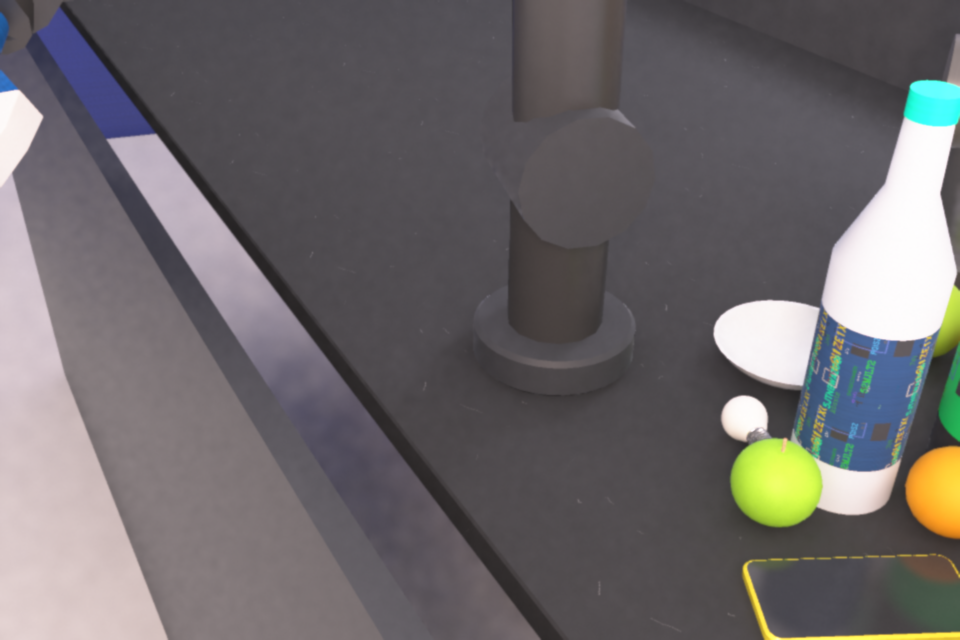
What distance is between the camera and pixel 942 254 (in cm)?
63.9

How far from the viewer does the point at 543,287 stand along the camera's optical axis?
0.827m

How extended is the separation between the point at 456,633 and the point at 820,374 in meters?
1.110

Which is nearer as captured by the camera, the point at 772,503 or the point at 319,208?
the point at 772,503

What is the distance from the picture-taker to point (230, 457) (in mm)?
702

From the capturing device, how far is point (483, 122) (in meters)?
0.831

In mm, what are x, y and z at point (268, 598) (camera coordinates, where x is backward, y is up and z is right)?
(-719, -193, -146)

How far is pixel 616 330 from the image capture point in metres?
0.872

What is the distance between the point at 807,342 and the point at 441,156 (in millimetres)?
520

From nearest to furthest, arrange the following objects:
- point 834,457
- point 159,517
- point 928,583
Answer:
point 928,583, point 834,457, point 159,517

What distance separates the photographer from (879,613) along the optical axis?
653 mm

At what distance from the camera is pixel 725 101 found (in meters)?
1.404

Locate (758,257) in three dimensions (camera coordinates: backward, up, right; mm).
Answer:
(-1048, 63, 281)

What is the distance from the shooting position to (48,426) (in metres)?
2.104

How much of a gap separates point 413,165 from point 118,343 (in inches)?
15.32

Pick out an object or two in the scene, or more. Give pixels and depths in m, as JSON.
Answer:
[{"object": "bottle", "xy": [881, 316], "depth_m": 0.651}]

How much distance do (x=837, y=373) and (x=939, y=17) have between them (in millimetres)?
886

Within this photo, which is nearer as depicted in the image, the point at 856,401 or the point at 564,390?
the point at 856,401
